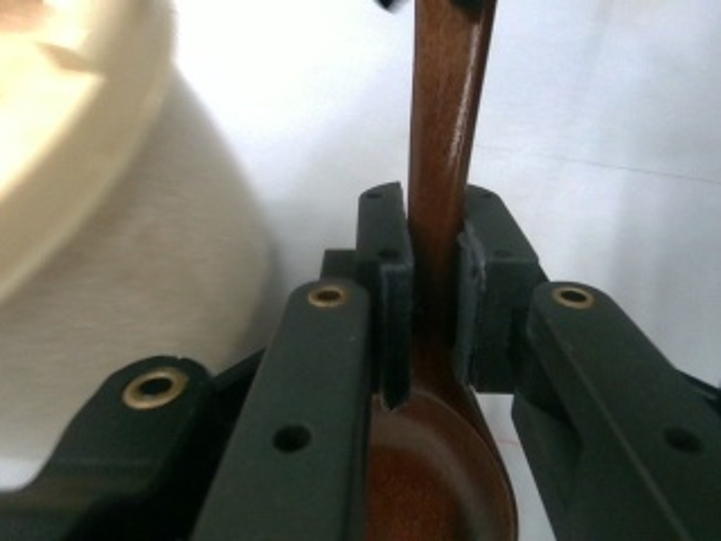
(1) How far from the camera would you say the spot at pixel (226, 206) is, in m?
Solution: About 0.199 m.
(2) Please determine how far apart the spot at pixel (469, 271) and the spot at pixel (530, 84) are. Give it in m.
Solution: About 0.238 m.
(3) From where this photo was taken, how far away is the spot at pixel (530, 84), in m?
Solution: About 0.284 m.
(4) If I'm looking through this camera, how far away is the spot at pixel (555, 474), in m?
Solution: About 0.071 m.
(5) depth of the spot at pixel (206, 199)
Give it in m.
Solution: About 0.184 m.
